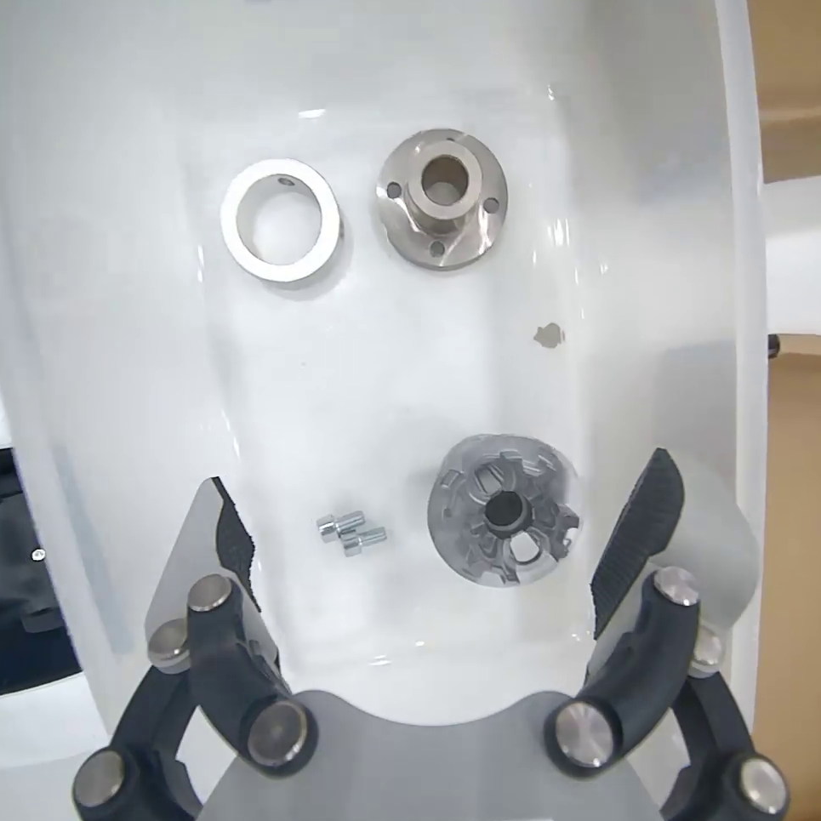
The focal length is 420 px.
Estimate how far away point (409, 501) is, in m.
0.216
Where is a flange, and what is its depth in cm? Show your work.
Position in the image: (441, 190)
Opposite edges: (416, 134), (469, 262)
Apparent span = √((469 − 416)² + (262 − 134)²) = 139 px
True span ≈ 6.1 cm
Depth = focal length × true span ÷ apparent span = 420 × 6.1 ÷ 139 = 18.4 cm
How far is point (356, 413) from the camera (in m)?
0.207
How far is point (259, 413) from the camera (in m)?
0.203
